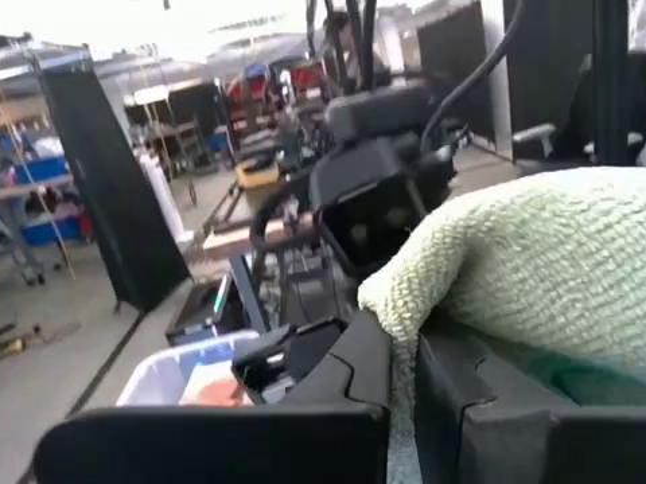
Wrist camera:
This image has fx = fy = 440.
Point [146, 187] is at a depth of 3.61 m.
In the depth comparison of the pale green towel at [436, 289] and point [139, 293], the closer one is the pale green towel at [436, 289].
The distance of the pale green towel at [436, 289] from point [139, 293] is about 3.81 m.
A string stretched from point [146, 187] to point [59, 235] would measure 2.04 m.
